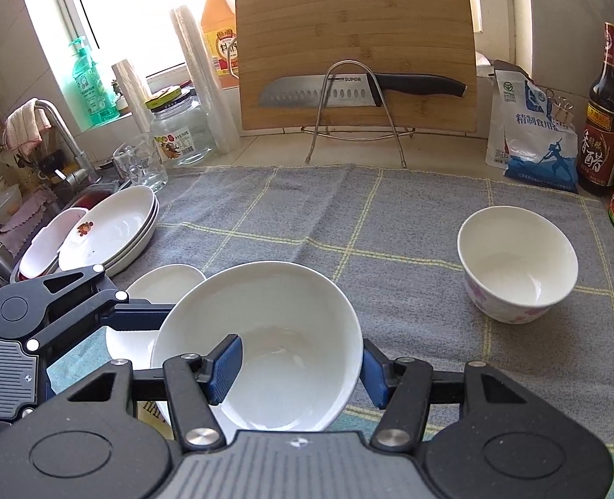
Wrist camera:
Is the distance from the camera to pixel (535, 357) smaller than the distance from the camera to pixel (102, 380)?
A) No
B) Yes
A
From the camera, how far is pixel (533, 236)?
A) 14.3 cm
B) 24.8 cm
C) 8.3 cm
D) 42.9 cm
B
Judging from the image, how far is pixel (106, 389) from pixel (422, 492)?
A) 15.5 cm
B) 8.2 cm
B
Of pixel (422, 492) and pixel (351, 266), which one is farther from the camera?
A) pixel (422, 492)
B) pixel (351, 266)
B
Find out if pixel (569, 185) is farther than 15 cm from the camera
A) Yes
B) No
A
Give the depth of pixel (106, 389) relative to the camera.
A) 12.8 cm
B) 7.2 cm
B
